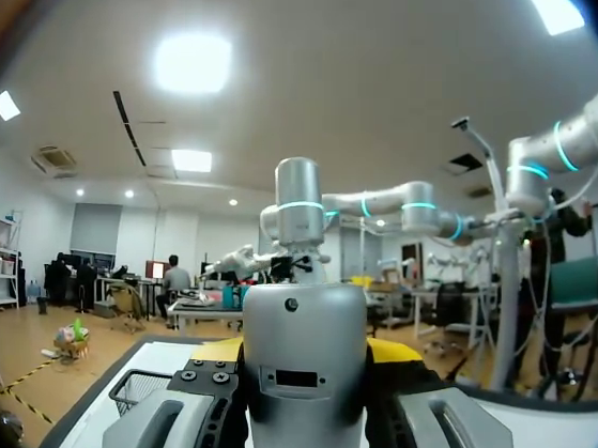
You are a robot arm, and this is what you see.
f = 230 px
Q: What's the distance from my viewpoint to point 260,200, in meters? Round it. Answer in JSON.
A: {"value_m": 4.6}
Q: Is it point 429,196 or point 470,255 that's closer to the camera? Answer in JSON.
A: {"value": "point 429,196"}
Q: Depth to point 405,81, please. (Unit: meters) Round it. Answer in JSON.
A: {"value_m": 1.6}
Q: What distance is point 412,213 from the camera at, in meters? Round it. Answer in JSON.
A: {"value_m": 0.7}
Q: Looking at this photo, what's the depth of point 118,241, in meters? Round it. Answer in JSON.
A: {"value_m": 4.0}
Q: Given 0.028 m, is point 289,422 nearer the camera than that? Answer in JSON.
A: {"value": false}
